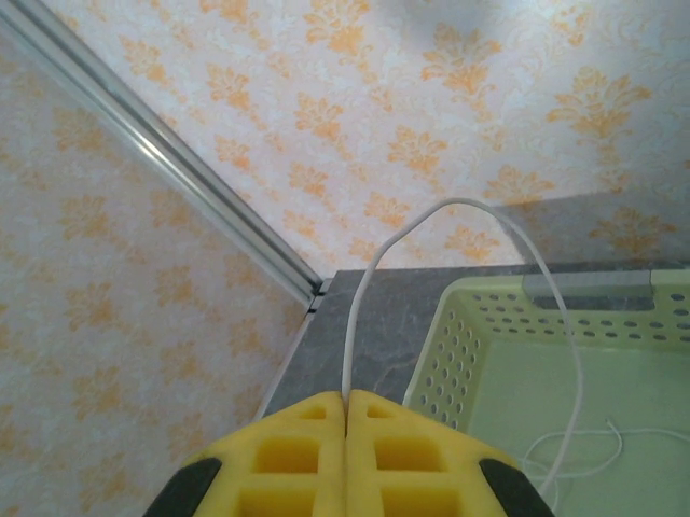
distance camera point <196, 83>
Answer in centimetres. 41.3 cm
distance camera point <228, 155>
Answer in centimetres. 49.0 cm
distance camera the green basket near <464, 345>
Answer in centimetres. 35.7 cm
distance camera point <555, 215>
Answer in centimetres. 36.2 cm
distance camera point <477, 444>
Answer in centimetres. 6.8 cm
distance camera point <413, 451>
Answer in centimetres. 7.2 cm
